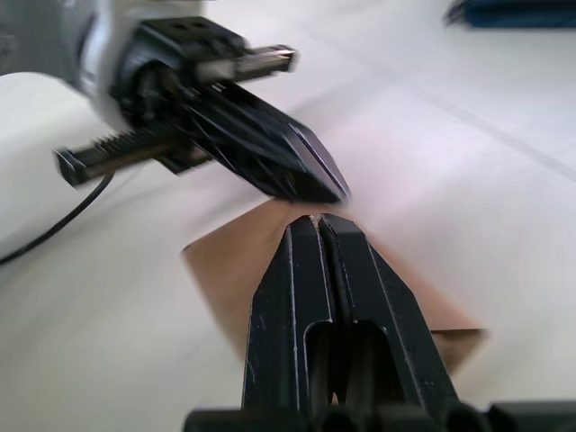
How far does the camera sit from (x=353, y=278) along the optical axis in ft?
0.22

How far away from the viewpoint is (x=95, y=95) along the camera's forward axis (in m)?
0.15

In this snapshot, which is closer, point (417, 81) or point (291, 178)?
point (291, 178)

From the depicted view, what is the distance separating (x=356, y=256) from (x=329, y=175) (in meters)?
0.06

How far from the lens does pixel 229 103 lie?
13.7 centimetres

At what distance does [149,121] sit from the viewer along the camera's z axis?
145mm

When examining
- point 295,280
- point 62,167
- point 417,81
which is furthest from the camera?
point 417,81

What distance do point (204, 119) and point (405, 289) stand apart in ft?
0.33

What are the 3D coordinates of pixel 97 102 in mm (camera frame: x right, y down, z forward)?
(-84, -51, 154)

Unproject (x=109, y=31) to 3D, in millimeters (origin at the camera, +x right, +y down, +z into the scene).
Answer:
(-71, -74, 137)

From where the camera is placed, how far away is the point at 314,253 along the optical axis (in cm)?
7.2

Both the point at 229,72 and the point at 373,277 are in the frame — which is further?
the point at 229,72

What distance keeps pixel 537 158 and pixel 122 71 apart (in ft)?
0.84

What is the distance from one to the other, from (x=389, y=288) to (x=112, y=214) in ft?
0.77

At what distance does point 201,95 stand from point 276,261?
0.301ft

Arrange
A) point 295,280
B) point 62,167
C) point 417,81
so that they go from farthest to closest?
1. point 417,81
2. point 62,167
3. point 295,280

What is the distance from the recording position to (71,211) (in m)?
0.26

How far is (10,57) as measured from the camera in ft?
0.51

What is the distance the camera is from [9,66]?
0.16 meters

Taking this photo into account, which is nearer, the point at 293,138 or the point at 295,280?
the point at 295,280

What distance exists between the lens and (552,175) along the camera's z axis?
225 mm

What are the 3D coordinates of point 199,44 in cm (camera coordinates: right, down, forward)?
(-3.4, -6.5, 13.2)
